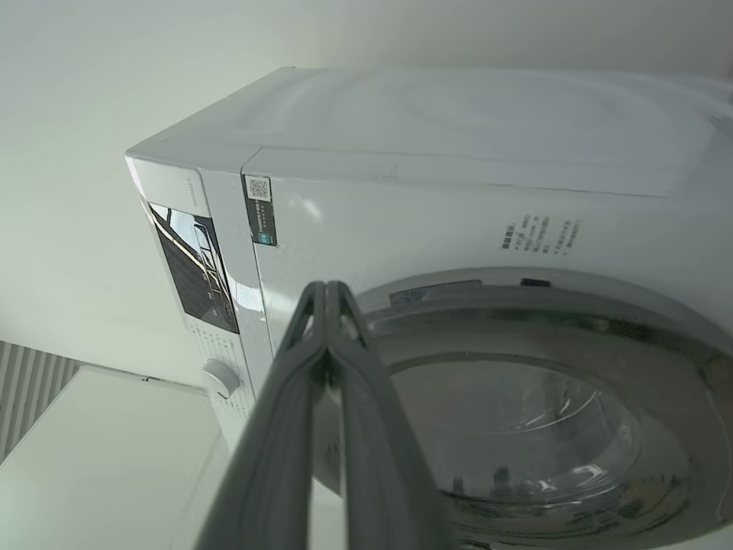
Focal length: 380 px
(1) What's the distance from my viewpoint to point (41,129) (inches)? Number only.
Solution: 36.2
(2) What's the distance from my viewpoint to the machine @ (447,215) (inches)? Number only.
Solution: 11.3
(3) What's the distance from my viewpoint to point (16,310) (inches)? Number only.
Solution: 58.5
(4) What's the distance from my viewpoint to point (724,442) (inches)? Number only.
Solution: 13.0
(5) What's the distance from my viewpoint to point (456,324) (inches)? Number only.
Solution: 11.7
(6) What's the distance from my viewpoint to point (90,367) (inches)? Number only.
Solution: 64.4
